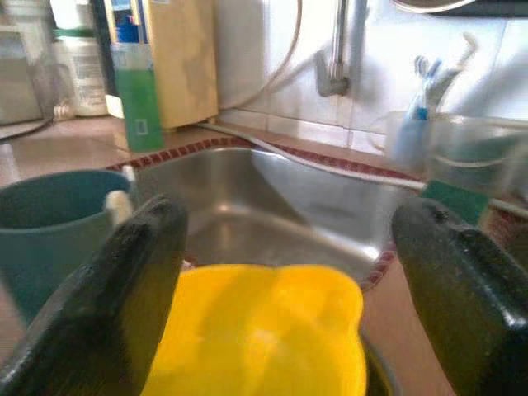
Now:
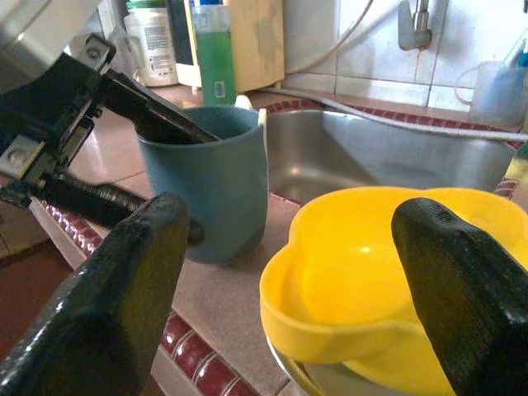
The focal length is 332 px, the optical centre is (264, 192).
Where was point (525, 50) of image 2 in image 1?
[421, 106]
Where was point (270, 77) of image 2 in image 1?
[201, 114]
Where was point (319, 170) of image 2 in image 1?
[249, 207]
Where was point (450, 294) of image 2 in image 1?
on the gripper
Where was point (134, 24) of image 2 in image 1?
[63, 52]
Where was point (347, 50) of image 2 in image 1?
[277, 91]
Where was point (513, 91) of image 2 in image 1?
[416, 142]
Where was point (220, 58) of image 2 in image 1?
[142, 96]
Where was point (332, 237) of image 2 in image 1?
[179, 325]
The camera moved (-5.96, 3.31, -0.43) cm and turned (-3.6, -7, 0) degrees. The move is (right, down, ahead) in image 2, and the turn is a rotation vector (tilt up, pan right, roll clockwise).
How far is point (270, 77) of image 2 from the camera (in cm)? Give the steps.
Same point in image 1: (201, 114)
Lens distortion: small
Corrected for the turn = (201, 114) rotated by (3.6, 7, 0) degrees = (242, 93)
Shift in x = 242 - 270 = -28 px
Pixels from centre = 242 - 264 = -22 px
Depth = (focal length · move right - pixels from centre · move ahead) / shift = (332 · (-5.96) - (-22) · (-0.43)) / (-28) = (-1978.72 - 9.46) / (-28) = -1988.18 / (-28) = 71.0 cm
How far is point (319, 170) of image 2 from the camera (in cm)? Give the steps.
Same point in image 1: (249, 207)
Lens distortion: small
Corrected for the turn = (249, 207) rotated by (3.6, 7, 0) degrees = (290, 186)
Shift in x = 290 - 319 = -29 px
Pixels from centre = 290 - 264 = 26 px
Depth = (focal length · move right - pixels from centre · move ahead) / shift = (332 · (-5.96) - 26 · (-0.43)) / (-29) = (-1978.72 - (-11.18)) / (-29) = -1967.54 / (-29) = 67.8 cm
